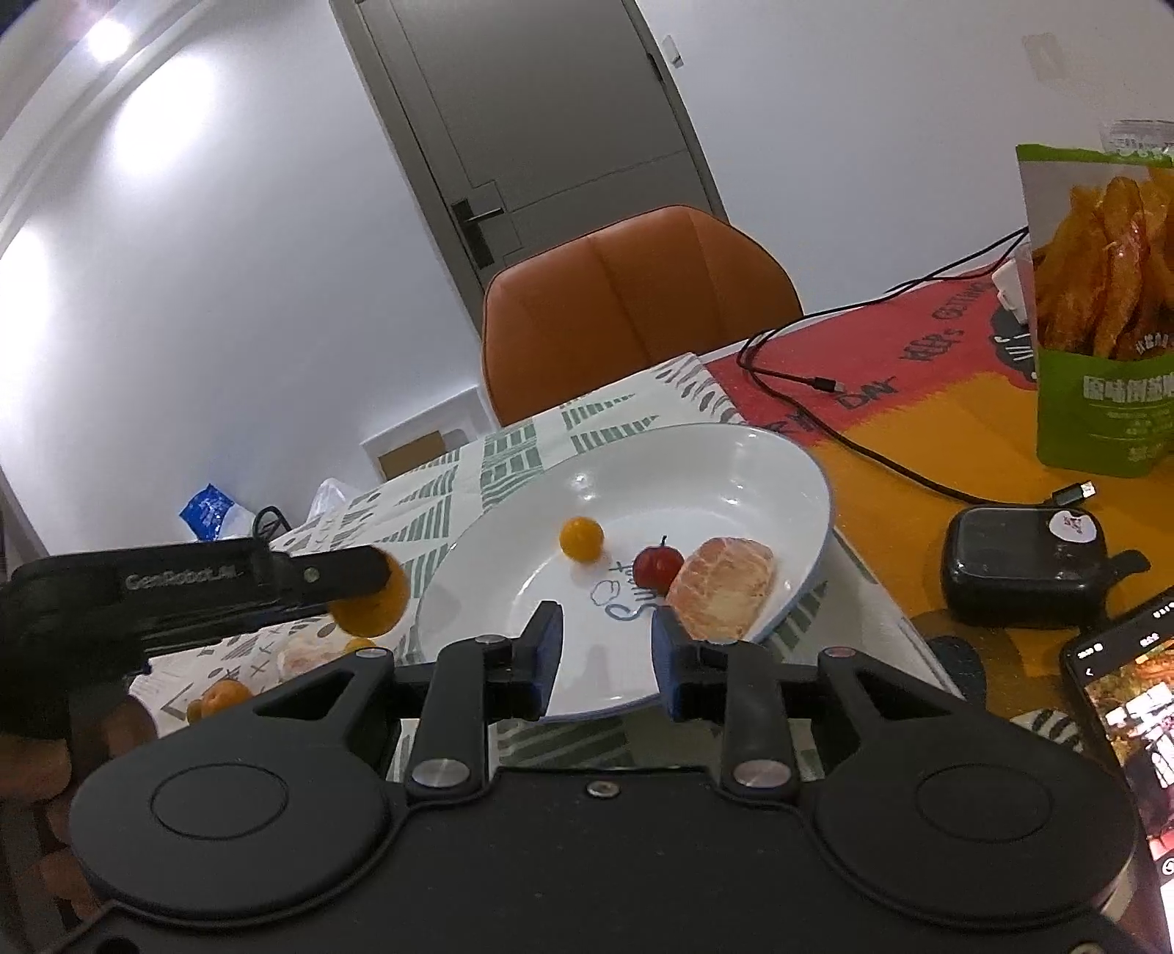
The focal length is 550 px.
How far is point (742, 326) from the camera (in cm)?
74.5
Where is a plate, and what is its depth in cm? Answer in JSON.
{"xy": [734, 470], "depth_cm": 27.6}
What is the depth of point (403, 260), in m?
1.489
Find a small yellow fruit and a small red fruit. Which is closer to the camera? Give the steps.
Small yellow fruit: at (582, 540), depth ≈ 28.2 cm
Small red fruit: at (657, 563), depth ≈ 23.8 cm
Depths: 23.8 < 28.2
Closer: small red fruit
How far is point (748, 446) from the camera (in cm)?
27.3
